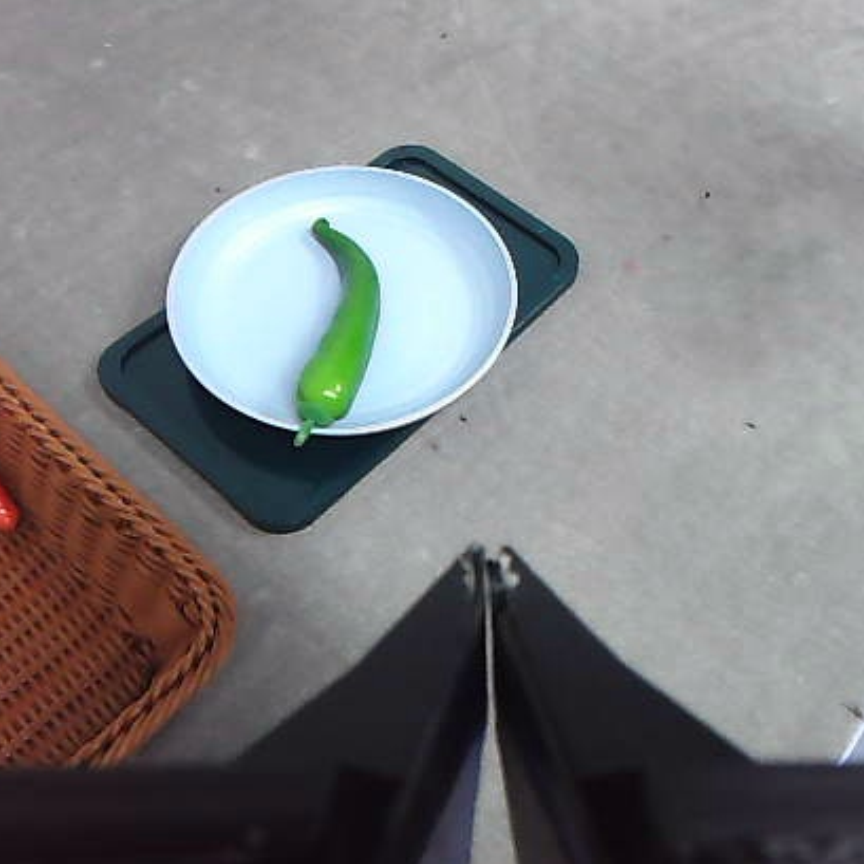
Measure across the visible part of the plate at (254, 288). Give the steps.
Physical span ≈ 20.6 cm
Opposite edges: (167, 301), (516, 301)
Span in the image = 516 − 167 = 349 px
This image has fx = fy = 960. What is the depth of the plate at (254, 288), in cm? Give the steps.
Depth = focal length × physical span ÷ span in the image = 960 × 20.6 ÷ 349 = 56.7 cm
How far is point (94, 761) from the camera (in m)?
0.373
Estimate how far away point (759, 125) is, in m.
0.704
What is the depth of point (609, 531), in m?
0.510
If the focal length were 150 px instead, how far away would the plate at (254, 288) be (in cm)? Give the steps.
Depth = focal length × physical span ÷ span in the image = 150 × 20.6 ÷ 349 = 8.9 cm
